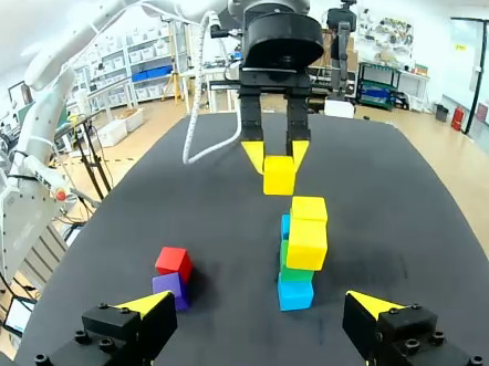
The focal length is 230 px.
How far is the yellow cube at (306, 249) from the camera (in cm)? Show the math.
Actual size: about 4.0 cm
Opposite edges: (304, 269), (310, 220)
Apparent size = sqrt((310 - 304)^2 + (269 - 220)^2) = 49 px
Depth = focal length * actual size / apparent size = 230 * 4.0 / 49 = 18.8 cm
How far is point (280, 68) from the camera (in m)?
0.210
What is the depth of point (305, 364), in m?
0.181
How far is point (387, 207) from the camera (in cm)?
34.3
